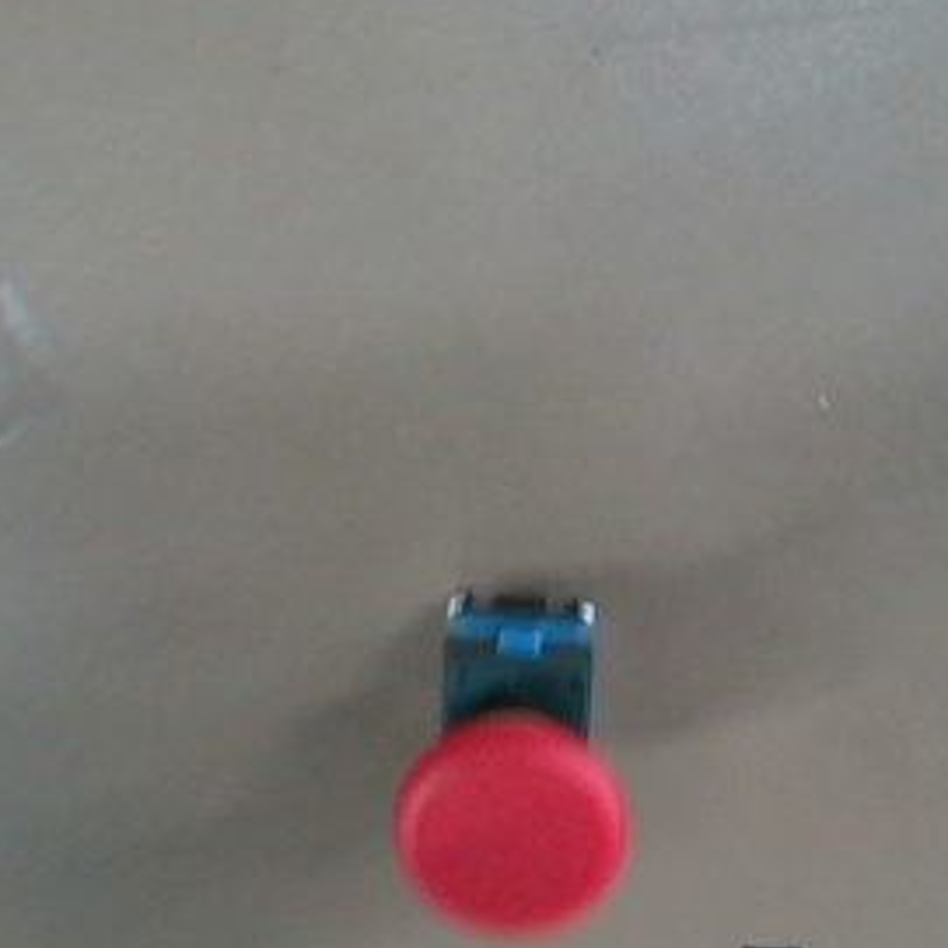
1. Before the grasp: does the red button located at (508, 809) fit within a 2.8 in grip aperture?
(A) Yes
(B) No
(A) Yes
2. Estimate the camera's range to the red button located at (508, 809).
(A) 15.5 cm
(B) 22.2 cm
(B) 22.2 cm
